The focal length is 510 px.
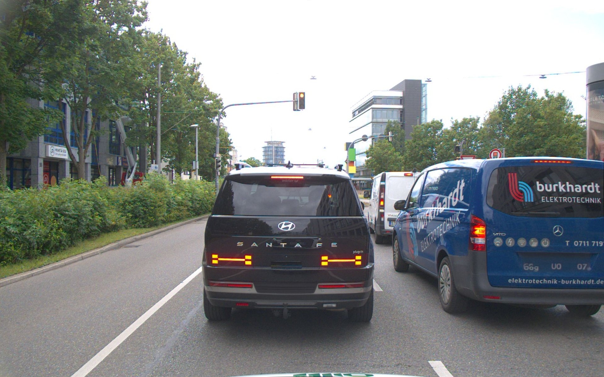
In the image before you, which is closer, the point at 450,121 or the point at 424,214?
the point at 424,214

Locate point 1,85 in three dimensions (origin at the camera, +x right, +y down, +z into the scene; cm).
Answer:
(-1080, -338, 1798)

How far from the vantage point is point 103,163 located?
138 ft

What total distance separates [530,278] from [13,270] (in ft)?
28.2

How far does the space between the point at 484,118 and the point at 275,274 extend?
62454mm

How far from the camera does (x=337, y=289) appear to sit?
4.91 m

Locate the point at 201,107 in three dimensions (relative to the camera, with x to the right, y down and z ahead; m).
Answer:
(-10.09, -7.14, 48.77)

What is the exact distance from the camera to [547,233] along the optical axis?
543 centimetres

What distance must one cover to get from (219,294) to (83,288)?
158 inches

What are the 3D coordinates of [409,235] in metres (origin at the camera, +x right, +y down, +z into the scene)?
(1.73, 0.80, 8.53)

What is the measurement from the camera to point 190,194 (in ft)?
71.6

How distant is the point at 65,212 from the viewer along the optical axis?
12.0m

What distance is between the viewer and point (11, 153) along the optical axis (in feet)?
65.3

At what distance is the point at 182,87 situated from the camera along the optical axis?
43580mm

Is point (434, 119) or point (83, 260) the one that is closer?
point (83, 260)

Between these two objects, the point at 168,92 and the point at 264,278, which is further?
the point at 168,92

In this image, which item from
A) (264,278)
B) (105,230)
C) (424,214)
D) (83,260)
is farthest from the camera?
(105,230)

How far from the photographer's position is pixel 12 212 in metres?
9.74

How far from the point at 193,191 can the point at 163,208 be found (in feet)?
14.6

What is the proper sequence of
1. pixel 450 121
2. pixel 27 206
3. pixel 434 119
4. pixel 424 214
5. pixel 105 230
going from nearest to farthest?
pixel 424 214 < pixel 27 206 < pixel 105 230 < pixel 450 121 < pixel 434 119

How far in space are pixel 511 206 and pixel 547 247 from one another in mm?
564

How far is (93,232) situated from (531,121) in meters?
41.0

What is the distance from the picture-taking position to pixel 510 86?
63296mm
